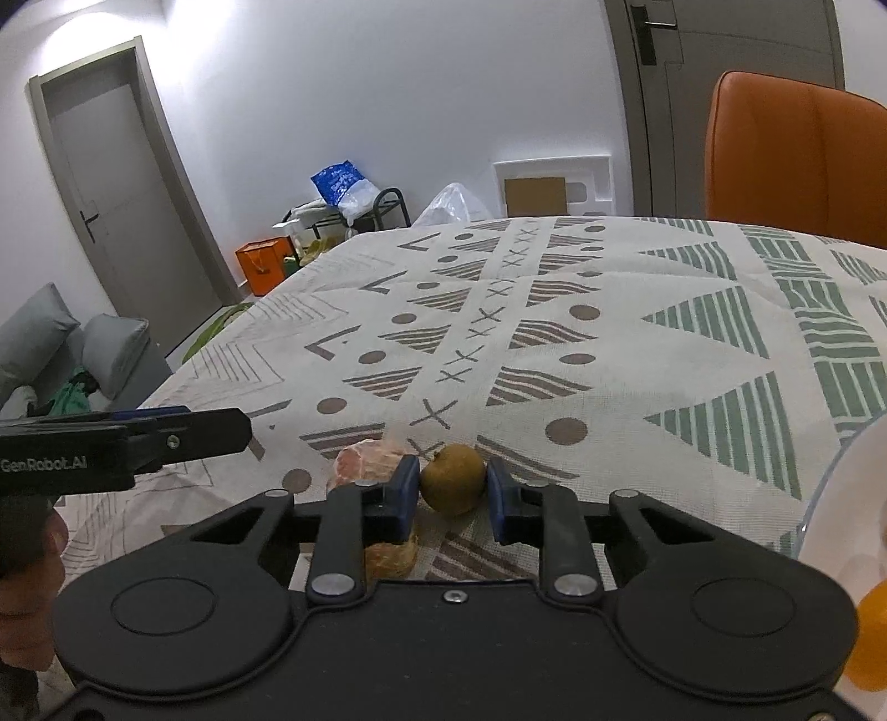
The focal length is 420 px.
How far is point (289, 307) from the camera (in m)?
0.37
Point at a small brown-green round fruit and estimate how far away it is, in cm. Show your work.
Pixel: (454, 479)
Edge pixels: (431, 462), (479, 500)
Apparent size = √((479 - 431)² + (500 - 462)²) = 61 px
Actual size ≈ 2.1 cm
Distance = focal length × actual size / apparent size = 420 × 2.1 / 61 = 14.5 cm
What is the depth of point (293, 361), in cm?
28.4
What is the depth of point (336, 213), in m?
1.82
